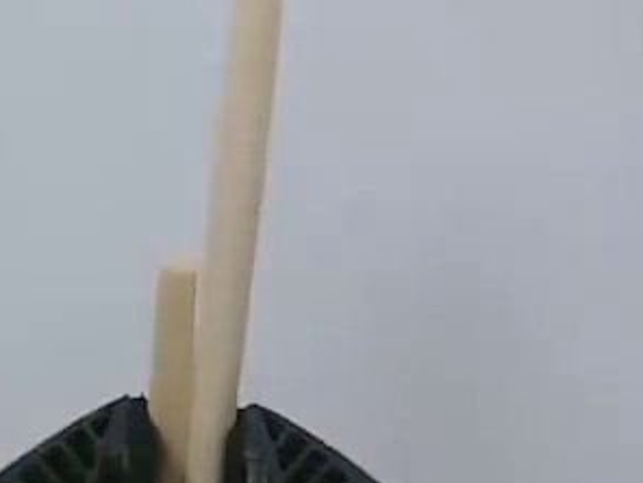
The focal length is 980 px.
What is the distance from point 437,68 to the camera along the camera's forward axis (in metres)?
0.334

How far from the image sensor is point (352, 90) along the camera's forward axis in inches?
13.35

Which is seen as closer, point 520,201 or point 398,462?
point 520,201

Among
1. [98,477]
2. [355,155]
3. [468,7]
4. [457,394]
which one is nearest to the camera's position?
[98,477]

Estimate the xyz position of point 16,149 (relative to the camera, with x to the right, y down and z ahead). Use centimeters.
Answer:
(-11.4, -3.5, 35.9)

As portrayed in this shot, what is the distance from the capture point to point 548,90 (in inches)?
13.30

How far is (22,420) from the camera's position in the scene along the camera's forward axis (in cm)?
43.3

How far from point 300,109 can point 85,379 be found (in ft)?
0.530

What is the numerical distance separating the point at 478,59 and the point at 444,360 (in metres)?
0.131

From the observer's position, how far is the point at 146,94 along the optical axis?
1.130 feet

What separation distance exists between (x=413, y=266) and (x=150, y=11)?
5.45 inches

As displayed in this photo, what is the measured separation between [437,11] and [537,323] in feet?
0.444

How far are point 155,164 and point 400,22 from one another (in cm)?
10.4

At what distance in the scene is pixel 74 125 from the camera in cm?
35.3

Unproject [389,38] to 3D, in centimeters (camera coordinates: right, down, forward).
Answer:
(2.3, -6.8, 32.8)

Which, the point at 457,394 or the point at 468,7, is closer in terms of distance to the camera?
the point at 468,7

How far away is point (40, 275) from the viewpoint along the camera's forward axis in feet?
1.284

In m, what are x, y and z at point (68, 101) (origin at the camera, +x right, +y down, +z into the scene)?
(-0.091, -0.051, 0.348)

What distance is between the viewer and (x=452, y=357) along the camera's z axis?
40.4 cm

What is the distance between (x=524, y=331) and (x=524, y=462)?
0.070 m

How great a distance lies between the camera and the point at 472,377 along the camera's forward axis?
16.12 inches

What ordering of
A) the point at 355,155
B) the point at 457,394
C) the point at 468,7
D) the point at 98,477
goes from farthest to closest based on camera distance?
the point at 457,394 → the point at 355,155 → the point at 468,7 → the point at 98,477

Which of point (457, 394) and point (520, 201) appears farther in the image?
point (457, 394)
